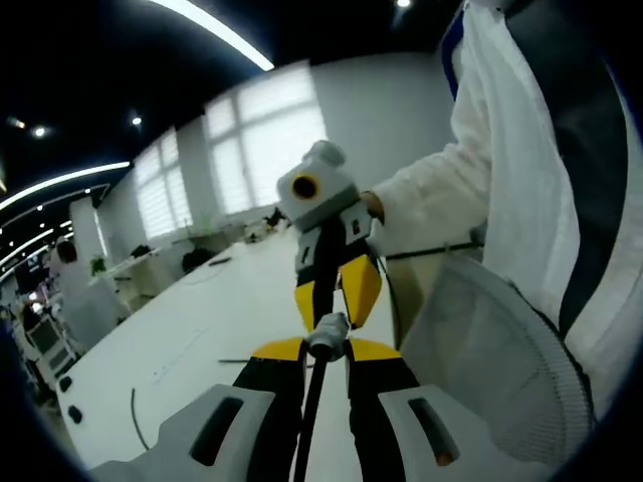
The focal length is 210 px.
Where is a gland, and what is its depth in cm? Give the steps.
Location: (329, 332)
Edges: (312, 331), (346, 340)
Size in pixels = sqrt((346 - 312)^2 + (340 - 331)^2) = 35 px
Physical size: about 1.9 cm
Distance from the camera = focal length * physical size / size in pixels = 210 * 1.9 / 35 = 11.4 cm
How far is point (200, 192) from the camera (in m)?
2.669
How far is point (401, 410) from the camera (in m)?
0.046
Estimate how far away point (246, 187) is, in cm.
256.3
